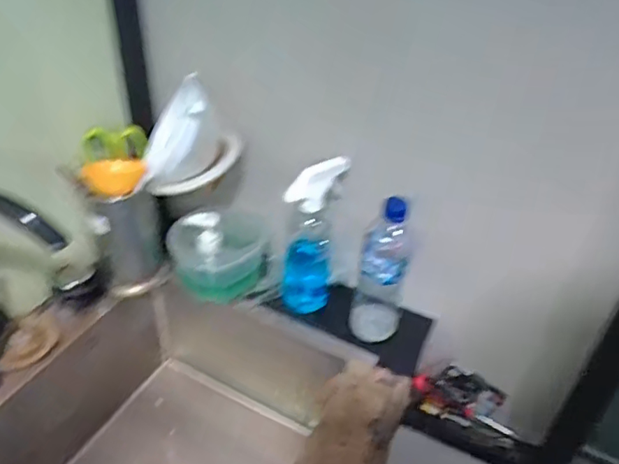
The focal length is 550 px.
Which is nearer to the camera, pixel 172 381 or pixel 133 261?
pixel 133 261

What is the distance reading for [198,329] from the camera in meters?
0.866

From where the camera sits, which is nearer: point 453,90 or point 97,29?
point 453,90

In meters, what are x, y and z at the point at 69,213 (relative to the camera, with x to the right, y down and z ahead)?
(-0.325, -0.025, 0.748)

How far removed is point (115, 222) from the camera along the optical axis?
76.5cm

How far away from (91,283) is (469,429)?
63.7 centimetres

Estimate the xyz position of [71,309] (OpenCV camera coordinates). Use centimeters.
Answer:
(-34.1, 11.2, 79.0)

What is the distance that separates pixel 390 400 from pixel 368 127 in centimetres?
35.2

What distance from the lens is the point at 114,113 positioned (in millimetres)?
757

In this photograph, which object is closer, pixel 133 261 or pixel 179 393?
pixel 133 261

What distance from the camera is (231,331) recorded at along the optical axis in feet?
2.731

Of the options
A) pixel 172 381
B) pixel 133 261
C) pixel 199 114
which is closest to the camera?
pixel 199 114

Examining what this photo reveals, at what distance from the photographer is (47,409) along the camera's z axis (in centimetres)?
76.5

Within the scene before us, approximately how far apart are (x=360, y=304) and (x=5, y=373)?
18.89 inches

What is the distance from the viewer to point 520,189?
819mm

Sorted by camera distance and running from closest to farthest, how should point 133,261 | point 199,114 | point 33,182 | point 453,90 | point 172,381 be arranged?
point 453,90 → point 199,114 → point 33,182 → point 133,261 → point 172,381

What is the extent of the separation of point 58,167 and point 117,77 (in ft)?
0.484

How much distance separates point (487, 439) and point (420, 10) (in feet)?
2.507

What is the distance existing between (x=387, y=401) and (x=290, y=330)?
17.4 centimetres

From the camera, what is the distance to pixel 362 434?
67.3cm

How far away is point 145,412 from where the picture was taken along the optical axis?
1018mm

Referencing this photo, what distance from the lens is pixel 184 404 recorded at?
101.1 centimetres

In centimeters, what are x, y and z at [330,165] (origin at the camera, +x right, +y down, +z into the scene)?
(2.7, -8.5, 70.8)
